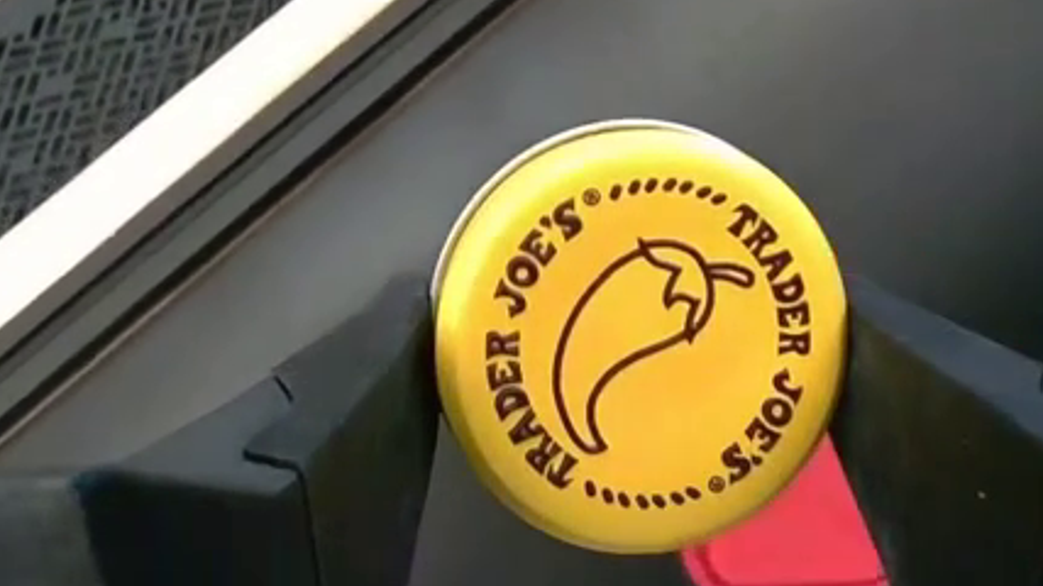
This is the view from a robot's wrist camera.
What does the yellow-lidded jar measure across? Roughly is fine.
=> 5 cm
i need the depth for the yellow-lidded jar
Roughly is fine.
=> 9 cm
